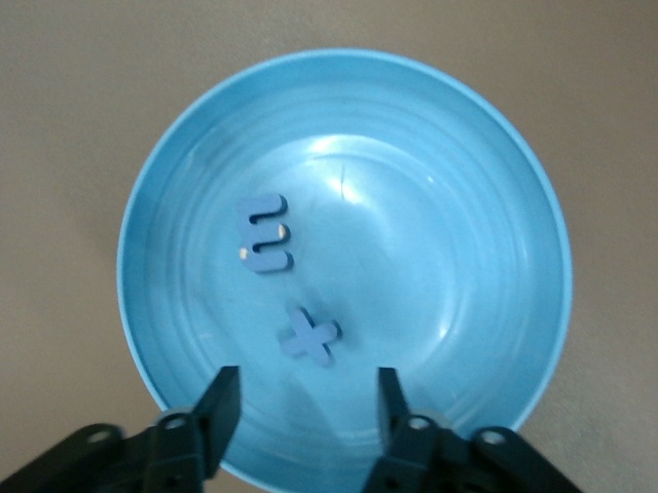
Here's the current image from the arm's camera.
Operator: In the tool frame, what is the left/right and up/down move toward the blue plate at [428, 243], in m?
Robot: 0.055 m right, 0.063 m up.
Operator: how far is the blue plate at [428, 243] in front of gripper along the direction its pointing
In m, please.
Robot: 0.026 m.
